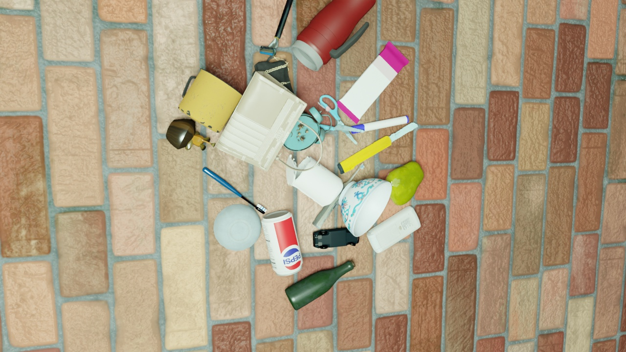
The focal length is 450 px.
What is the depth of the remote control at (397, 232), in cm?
109.3
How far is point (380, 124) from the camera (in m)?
1.043
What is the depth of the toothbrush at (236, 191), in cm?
98.3
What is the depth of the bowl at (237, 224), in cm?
98.3
